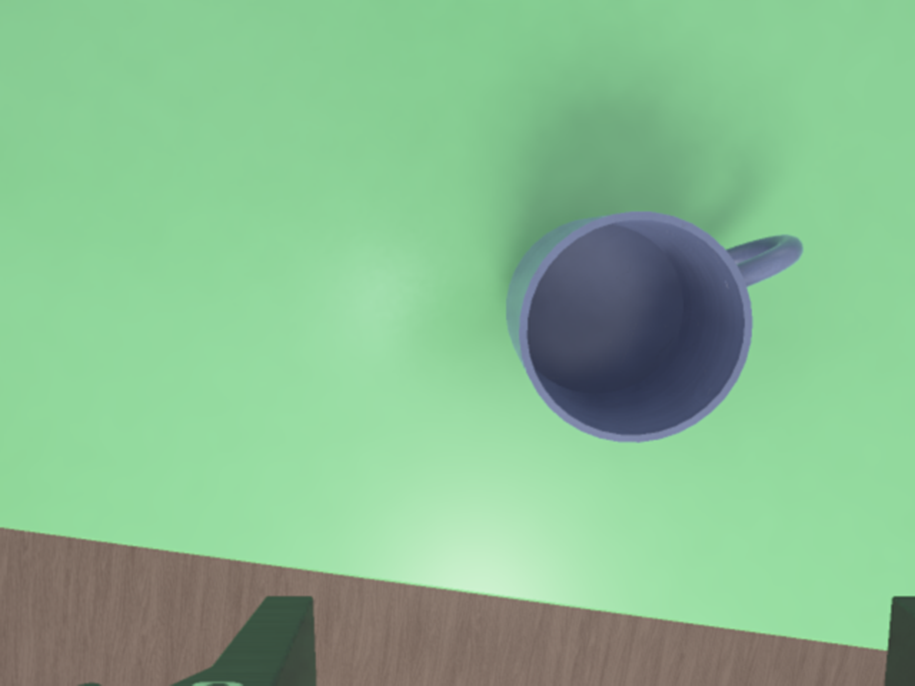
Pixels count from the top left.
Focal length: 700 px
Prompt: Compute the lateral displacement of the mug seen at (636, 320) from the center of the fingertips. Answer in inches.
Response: Right 2.4 inches

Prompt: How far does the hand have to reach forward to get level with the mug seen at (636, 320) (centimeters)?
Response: Approx. 23.3 centimeters

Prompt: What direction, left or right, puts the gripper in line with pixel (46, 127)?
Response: Left

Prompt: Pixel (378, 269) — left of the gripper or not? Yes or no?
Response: Yes

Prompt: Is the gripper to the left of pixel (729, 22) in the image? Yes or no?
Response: Yes

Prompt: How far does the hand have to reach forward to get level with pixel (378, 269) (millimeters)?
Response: Approx. 235 millimeters

